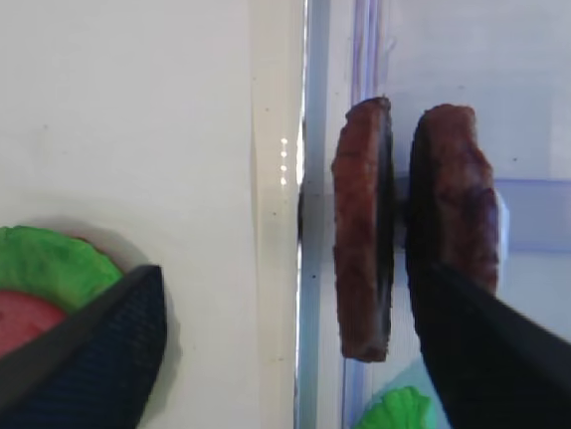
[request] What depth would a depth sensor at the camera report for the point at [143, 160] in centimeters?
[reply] 23.4
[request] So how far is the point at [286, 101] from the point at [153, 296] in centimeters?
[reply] 13.4
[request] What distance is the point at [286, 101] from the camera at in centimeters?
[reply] 22.3
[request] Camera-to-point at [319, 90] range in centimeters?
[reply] 22.1
